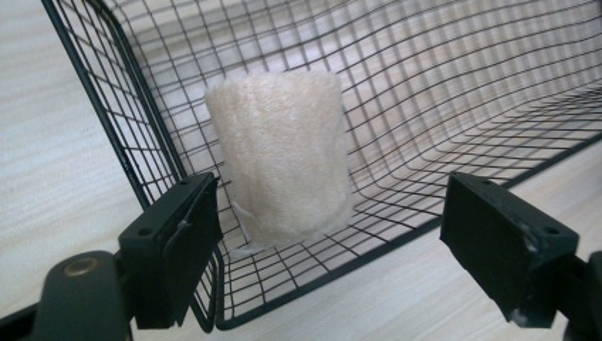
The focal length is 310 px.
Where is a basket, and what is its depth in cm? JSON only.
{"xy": [470, 74], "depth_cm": 22.9}
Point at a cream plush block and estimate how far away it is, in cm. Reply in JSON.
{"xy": [277, 114], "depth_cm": 12.8}
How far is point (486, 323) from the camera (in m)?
0.239
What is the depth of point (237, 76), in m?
0.186
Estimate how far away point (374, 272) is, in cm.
21.3
